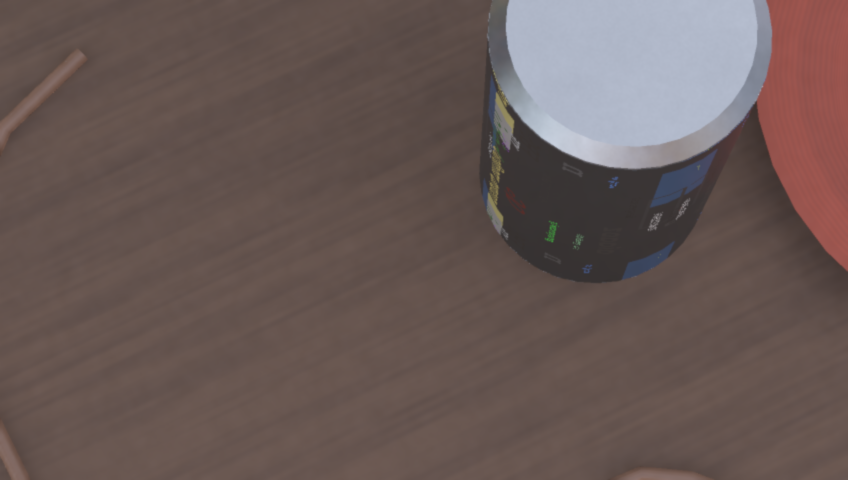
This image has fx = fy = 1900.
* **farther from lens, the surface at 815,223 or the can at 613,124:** surface at 815,223
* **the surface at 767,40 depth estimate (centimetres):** 44.0
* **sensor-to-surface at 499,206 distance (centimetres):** 52.3
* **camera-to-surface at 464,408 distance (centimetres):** 54.0
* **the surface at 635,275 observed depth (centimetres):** 54.3
